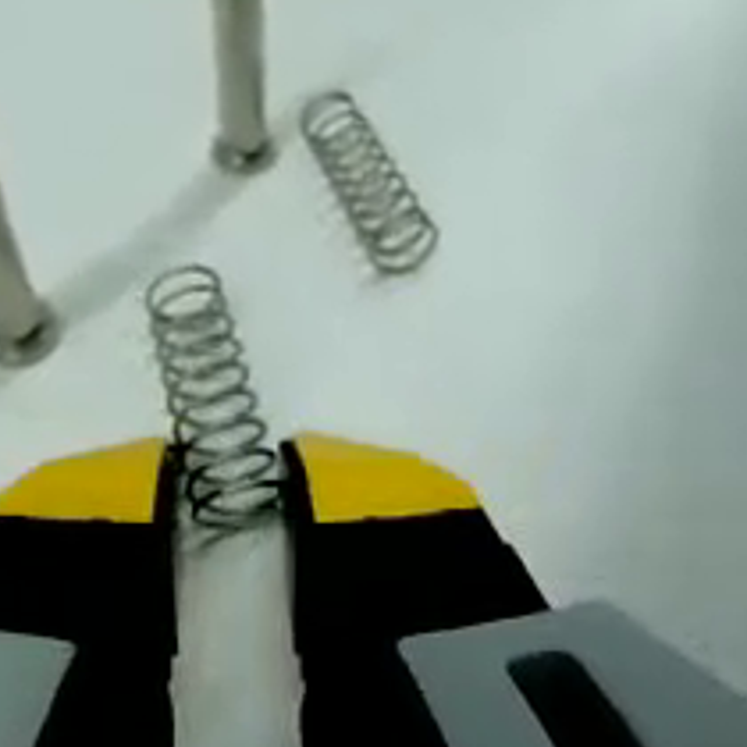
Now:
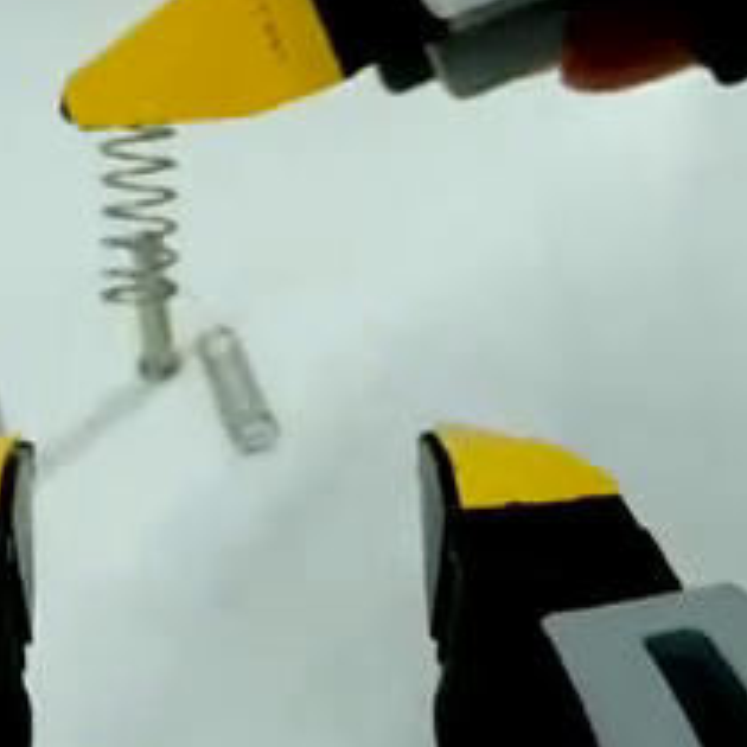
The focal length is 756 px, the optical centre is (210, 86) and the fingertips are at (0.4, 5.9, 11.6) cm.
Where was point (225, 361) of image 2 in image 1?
[343, 142]
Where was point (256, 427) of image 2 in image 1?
[402, 234]
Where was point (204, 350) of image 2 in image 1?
[309, 127]
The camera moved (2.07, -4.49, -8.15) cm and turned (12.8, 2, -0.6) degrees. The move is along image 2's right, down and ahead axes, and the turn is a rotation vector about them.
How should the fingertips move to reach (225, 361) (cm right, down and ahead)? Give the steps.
In image 1: (343, 142)
Lens distortion: small
Corrected for the turn = (343, 142) rotated by (-12.8, -2, 0.6) degrees = (319, 318)
Shift in x = 319 - 225 = 94 px
Pixels from centre = 319 - 210 = 109 px
Depth = (focal length * move right - pixels from centre * move ahead) / shift = (756 * 2.07 - 109 * (-8.15)) / 94 = (1564.92 - (-888.35)) / 94 = 2453.27 / 94 = 26.1 cm
Right of the camera ~ 0.6 cm
Down from the camera ~ 9.9 cm
Offset = (right, down, depth) - fingertips = (0.6, 9.9, 26.1) - (0.4, 5.9, 11.6) = (0.2, 4.0, 14.5) cm
If I closed now, would that point be between the fingertips? no
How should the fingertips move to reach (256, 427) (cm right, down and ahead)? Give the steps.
In image 1: (402, 234)
Lens distortion: significant, but it mostly cancels in the depth
Corrected for the turn = (402, 234) rotated by (-12.8, -2, 0.6) degrees = (384, 421)
Shift in x = 384 - 256 = 128 px
Pixels from centre = 384 - 210 = 174 px
Depth = (focal length * move right - pixels from centre * move ahead) / shift = (756 * 2.07 - 174 * (-8.15)) / 128 = (1564.92 - (-1418.1)) / 128 = 2983.02 / 128 = 23.3 cm
Right of the camera ~ 1.5 cm
Down from the camera ~ 11.3 cm
Offset = (right, down, depth) - fingertips = (1.5, 11.3, 23.3) - (0.4, 5.9, 11.6) = (1.1, 5.4, 11.7) cm
If I closed now, would that point be between the fingertips? no
